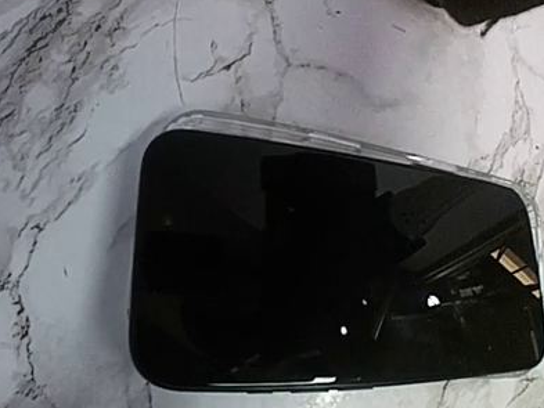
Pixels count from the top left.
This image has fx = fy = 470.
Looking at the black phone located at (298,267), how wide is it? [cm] 7.2
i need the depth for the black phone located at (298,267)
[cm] 13.3
